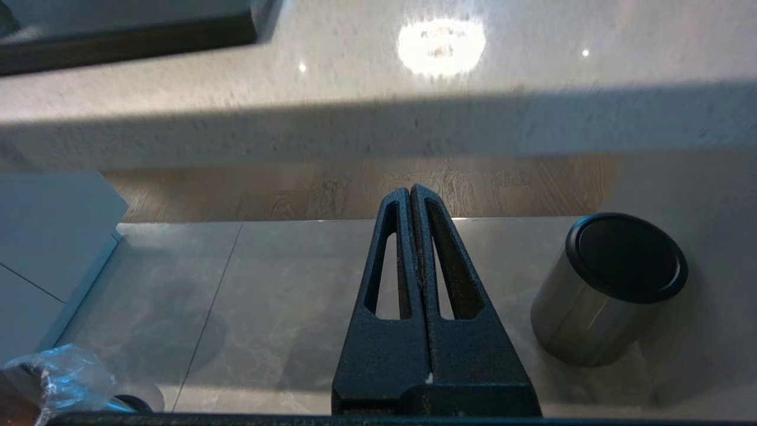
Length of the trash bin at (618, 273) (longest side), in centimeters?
32.9 cm
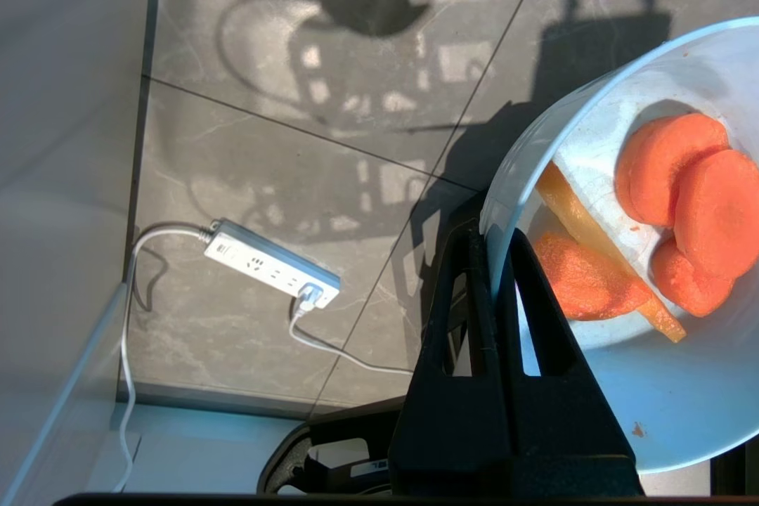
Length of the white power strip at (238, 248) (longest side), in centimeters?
20.4 cm
